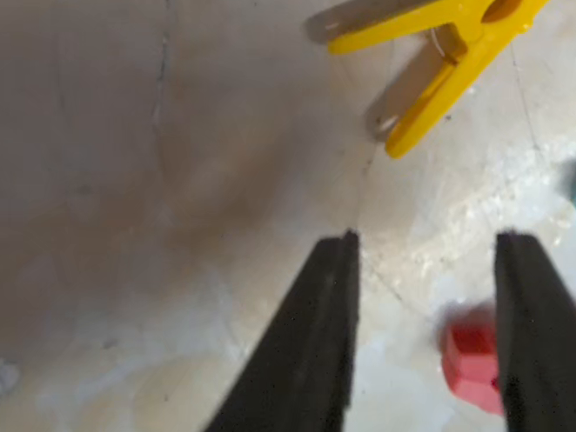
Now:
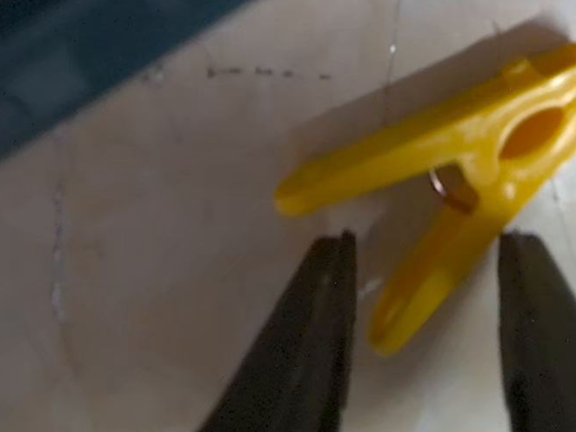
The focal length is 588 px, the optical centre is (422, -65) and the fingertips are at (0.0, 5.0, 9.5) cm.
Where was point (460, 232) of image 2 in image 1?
[449, 79]
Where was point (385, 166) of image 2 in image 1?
[400, 25]
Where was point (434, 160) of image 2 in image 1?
[435, 22]
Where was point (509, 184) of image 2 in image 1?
[484, 43]
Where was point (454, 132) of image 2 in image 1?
[450, 3]
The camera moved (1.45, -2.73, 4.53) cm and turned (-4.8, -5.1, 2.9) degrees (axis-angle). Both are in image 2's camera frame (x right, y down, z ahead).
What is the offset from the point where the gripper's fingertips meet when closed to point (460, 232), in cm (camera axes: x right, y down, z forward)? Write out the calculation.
Match in image 1: (449, 79)
Lens distortion: small
With the camera's turn undone = (449, 79) rotated by (4.8, 5.1, -2.9) degrees = (507, 26)
Shift in y = 26 - 232 = -206 px
Pixels from centre = 26 - (-65) = 91 px
Depth = (focal length * move down - pixels from centre * move ahead) / shift = (588 * (-2.73) - 91 * 4.53) / (-206) = (-1605.24 - 412.23) / (-206) = -2017.47 / (-206) = 9.8 cm
Right of the camera: about 0.6 cm
Down from the camera: about 4.6 cm
From the fingertips = (right, down, depth) - fingertips = (0.6, 4.6, 9.8) - (0.0, 5.0, 9.5) = (0.6, -0.4, 0.3) cm
If I closed now, would that point be between the fingertips? yes
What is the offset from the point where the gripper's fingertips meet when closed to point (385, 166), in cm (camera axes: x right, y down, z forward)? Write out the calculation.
Match in image 1: (400, 25)
Lens distortion: small
With the camera's turn undone = (400, 25) rotated by (4.8, 5.1, -2.9) degrees = (456, -25)
Shift in y = -25 - 166 = -191 px
Pixels from centre = -25 - (-65) = 40 px
Depth = (focal length * move down - pixels from centre * move ahead) / shift = (588 * (-2.73) - 40 * 4.53) / (-191) = (-1605.24 - 181.2) / (-191) = -1786.44 / (-191) = 9.4 cm
Right of the camera: about -0.6 cm
Down from the camera: about 3.5 cm
From the fingertips = (right, down, depth) - fingertips = (-0.6, 3.5, 9.4) - (0.0, 5.0, 9.5) = (-0.6, -1.5, -0.1) cm
If I closed now, would that point be between the fingertips? maybe
